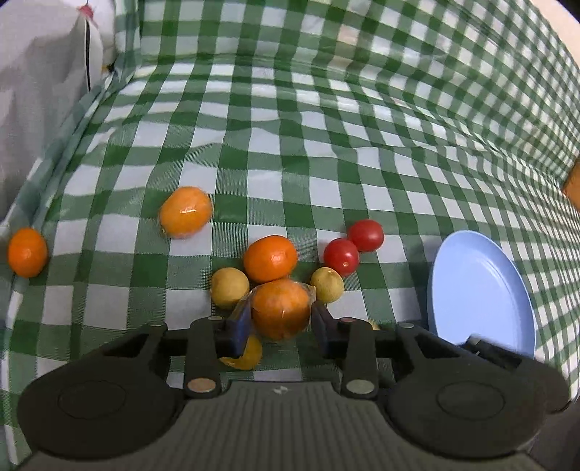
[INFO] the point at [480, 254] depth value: 27 centimeters.
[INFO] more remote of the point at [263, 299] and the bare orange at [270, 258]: The bare orange at [270, 258].
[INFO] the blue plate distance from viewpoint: 25 centimeters.
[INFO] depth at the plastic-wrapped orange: 14 centimeters.
